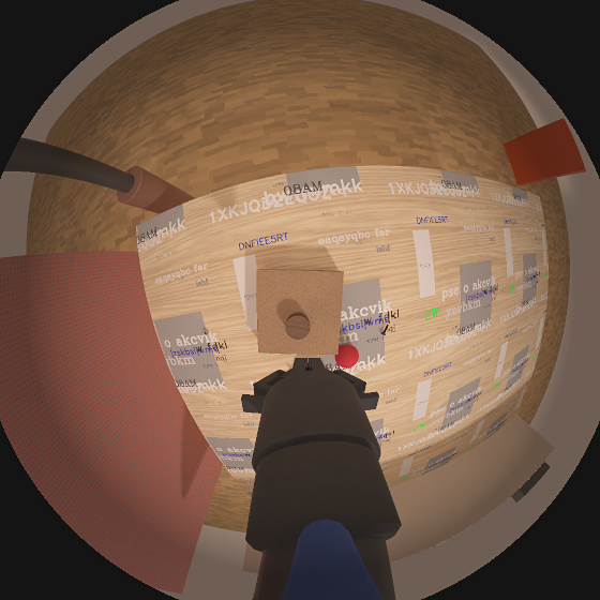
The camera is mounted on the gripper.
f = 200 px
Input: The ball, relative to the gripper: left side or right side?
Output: Right.
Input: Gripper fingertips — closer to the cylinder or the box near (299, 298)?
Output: The cylinder.
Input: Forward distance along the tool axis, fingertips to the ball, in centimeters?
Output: 13.1 cm.
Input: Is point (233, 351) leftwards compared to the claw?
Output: Yes.
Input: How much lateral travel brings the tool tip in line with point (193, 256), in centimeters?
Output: Left by 19.8 cm.
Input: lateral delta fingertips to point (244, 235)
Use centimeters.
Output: Left by 9.7 cm.
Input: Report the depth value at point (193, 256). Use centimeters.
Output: 32.5 cm.
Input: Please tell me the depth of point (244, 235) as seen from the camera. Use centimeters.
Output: 32.0 cm.
